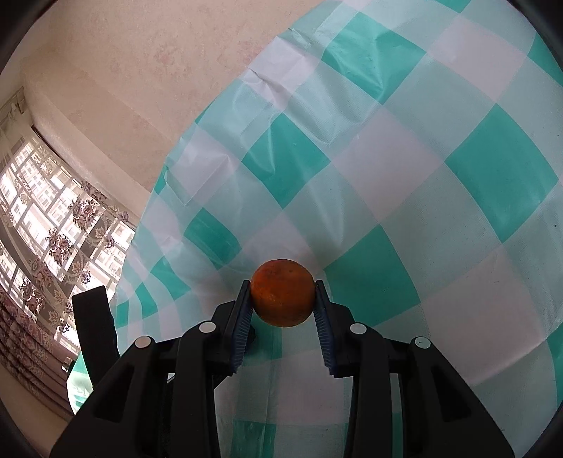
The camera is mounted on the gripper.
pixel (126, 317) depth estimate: 327mm
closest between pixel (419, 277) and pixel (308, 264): pixel (419, 277)
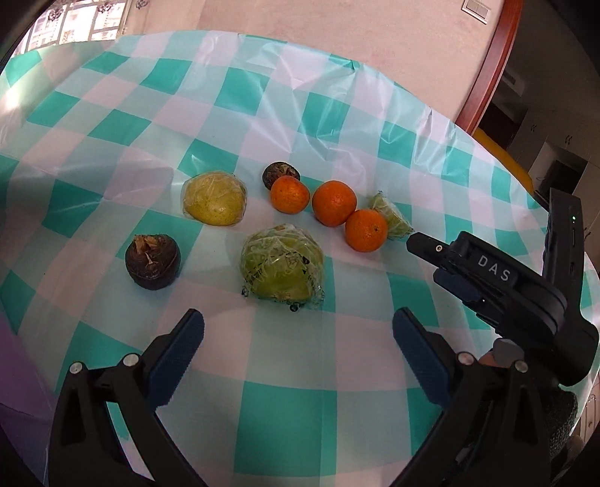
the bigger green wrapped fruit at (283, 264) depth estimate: 136mm
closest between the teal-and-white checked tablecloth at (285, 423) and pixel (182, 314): the teal-and-white checked tablecloth at (285, 423)
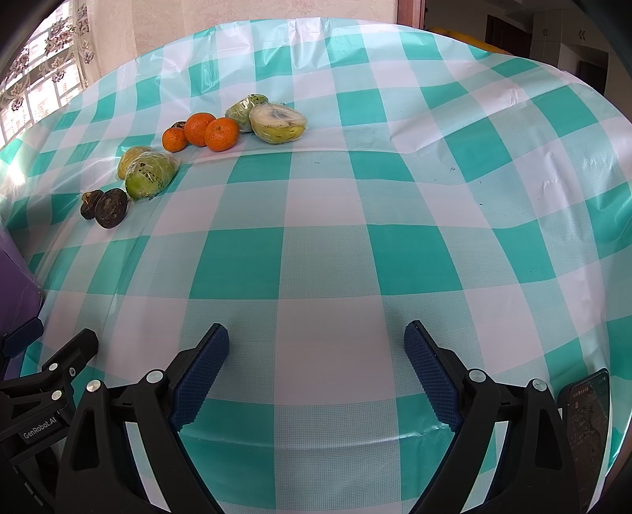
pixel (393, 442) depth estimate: 85mm
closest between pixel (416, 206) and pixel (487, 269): pixel (487, 269)
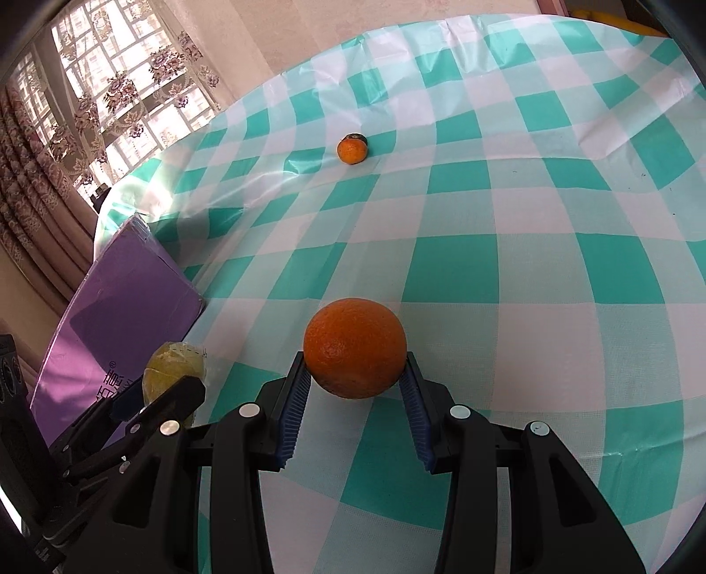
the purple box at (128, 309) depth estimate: 180mm
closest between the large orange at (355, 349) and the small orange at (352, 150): the large orange
